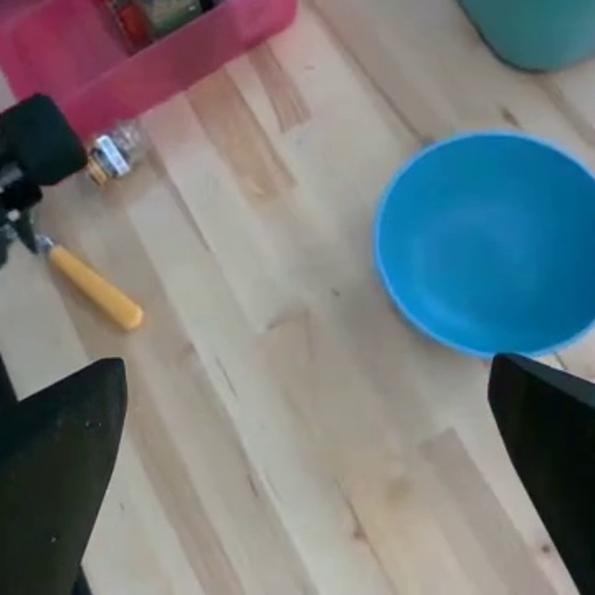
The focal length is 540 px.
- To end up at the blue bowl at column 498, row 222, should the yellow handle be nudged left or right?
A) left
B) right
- B
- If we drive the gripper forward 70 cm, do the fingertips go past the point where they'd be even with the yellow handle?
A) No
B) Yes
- B
